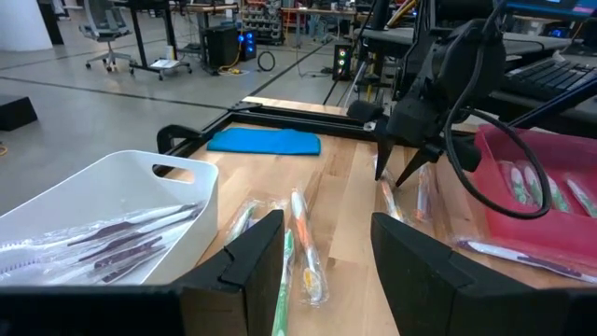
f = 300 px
The range from the camera to point (284, 61) is sixteen feet.
In camera coordinates, point (507, 49) has a depth of three feet.
The depth at point (6, 161) is seven feet.
When point (76, 71) and point (99, 119) are compared by camera distance, the farther is point (76, 71).
In camera coordinates, point (304, 285) has a depth of one foot.
